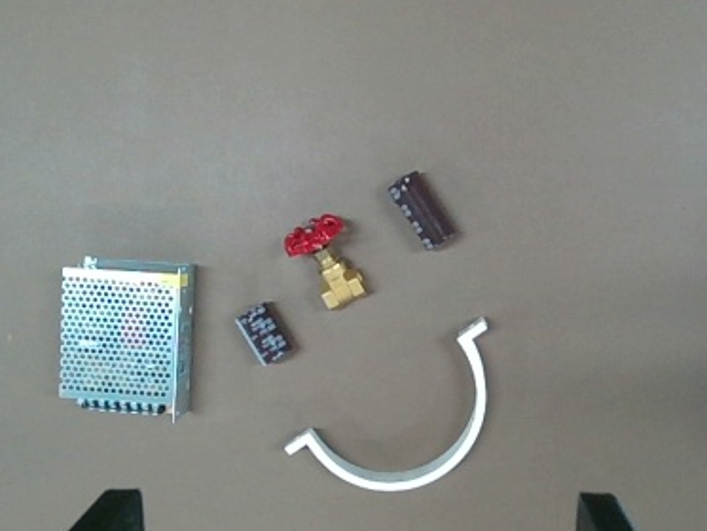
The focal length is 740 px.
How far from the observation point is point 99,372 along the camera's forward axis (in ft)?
2.044

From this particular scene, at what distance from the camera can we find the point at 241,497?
0.655 metres

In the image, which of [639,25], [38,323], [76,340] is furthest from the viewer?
[38,323]

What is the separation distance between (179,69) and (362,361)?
0.965ft

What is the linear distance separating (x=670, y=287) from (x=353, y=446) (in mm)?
301

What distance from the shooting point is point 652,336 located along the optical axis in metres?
0.602

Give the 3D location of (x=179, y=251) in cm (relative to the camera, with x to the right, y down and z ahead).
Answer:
(-14.9, -1.2, 64.5)

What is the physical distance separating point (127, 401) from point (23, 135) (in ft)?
0.814

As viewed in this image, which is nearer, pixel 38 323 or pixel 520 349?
pixel 520 349

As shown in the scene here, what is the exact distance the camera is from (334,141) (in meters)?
0.622

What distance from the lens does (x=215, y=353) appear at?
64.8cm

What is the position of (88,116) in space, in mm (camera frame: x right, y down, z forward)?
(-227, -128, 646)

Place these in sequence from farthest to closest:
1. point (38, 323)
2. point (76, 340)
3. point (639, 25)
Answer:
point (38, 323), point (76, 340), point (639, 25)

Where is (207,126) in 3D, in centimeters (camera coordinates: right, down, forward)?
(-12.3, -11.9, 63.4)

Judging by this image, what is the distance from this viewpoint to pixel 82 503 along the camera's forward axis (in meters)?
0.673

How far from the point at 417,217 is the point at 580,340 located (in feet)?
0.571

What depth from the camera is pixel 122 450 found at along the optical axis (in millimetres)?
665

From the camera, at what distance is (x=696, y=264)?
594mm

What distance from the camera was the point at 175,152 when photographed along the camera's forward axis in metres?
0.639

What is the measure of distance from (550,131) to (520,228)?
84 millimetres

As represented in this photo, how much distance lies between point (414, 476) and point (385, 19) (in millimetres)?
384

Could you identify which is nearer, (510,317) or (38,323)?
(510,317)

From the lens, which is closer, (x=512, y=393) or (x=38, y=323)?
(x=512, y=393)
